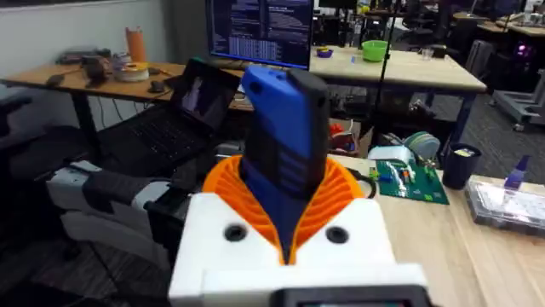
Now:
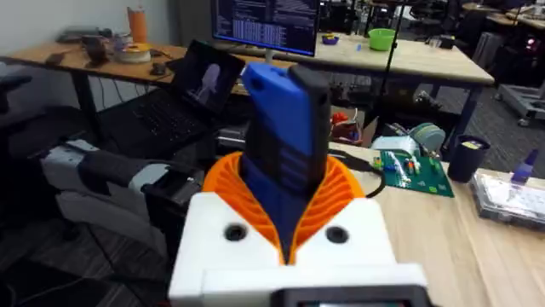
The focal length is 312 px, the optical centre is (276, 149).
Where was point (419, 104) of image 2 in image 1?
[414, 113]
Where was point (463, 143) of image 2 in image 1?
[456, 151]
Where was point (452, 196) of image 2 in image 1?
[447, 203]
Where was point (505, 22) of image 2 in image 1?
[495, 30]
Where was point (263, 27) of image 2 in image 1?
[258, 43]
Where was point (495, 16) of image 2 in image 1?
[485, 24]
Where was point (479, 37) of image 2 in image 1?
[471, 45]
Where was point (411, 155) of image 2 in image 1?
[406, 164]
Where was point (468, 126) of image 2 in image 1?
[464, 133]
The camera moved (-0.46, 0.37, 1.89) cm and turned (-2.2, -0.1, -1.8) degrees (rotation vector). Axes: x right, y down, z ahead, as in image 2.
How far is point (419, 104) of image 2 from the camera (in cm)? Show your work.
Same point in image 1: (414, 113)
Lens distortion: small
Corrected for the turn = (414, 113) rotated by (2.2, 0.1, 1.8) degrees = (417, 105)
Parallax in x = 417 − 419 = -2 px, too small to triangulate
Estimated depth ≈ 244.4 cm
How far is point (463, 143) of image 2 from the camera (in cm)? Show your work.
Same point in image 1: (456, 151)
Lens distortion: small
Corrected for the turn = (456, 151) rotated by (2.2, 0.1, 1.8) degrees = (457, 145)
Parallax in x = 457 − 463 = -6 px, too small to triangulate
Estimated depth ≈ 73.7 cm
